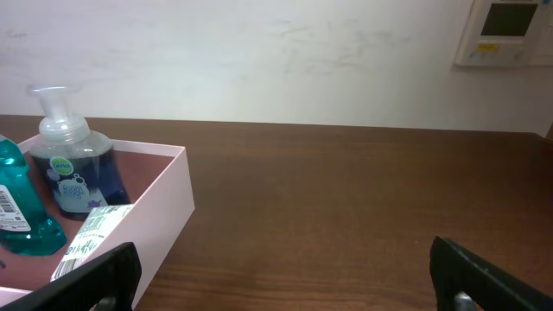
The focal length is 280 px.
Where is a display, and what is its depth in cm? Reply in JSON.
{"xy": [505, 31], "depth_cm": 50.5}
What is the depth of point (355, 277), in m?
0.284
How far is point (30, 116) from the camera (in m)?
0.628
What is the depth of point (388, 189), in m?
0.418
